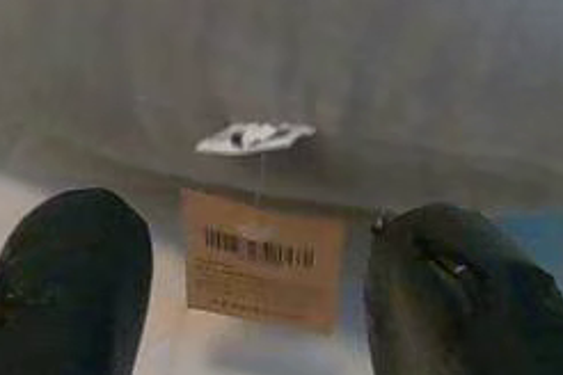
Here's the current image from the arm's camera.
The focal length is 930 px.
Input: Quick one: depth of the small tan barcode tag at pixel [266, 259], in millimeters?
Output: About 256 mm from the camera.
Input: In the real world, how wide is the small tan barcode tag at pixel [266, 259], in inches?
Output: Best guess: 1.7 in.
